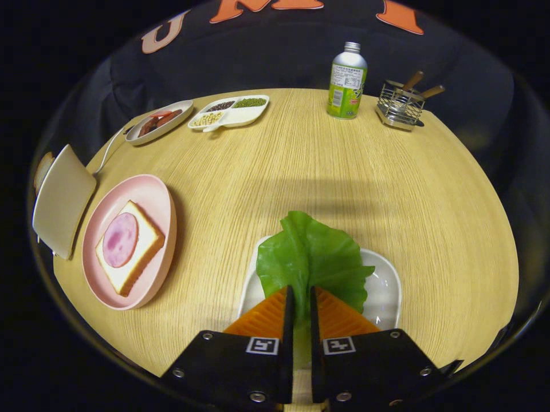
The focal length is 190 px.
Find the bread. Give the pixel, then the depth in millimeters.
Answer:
(144, 241), 181 millimeters

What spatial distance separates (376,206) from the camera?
0.203m

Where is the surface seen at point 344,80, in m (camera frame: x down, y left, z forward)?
(-0.254, -0.108, 0.239)

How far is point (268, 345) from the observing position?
6.0cm

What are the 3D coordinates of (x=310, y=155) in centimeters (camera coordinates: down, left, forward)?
(-8.5, -5.0, 26.3)

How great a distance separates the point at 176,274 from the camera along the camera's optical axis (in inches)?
7.09

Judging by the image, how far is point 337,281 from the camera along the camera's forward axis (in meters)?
0.134

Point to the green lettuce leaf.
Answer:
(309, 254)

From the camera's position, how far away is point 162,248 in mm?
194

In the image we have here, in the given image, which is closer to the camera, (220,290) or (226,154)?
(220,290)

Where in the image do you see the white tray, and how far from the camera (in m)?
[386,292], 0.139 m

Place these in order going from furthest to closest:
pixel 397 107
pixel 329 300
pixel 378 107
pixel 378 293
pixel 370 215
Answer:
pixel 378 107 > pixel 397 107 > pixel 370 215 > pixel 378 293 > pixel 329 300

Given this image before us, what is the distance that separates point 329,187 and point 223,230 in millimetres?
140

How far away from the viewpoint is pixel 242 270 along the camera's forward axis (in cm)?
17.8

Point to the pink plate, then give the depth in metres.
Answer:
(160, 197), 0.228 metres

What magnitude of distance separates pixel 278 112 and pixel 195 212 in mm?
288

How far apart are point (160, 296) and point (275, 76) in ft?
2.352

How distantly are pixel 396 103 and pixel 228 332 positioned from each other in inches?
17.91

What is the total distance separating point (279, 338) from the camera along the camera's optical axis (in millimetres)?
72

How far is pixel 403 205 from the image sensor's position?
0.199m

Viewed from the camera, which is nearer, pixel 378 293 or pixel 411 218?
pixel 378 293
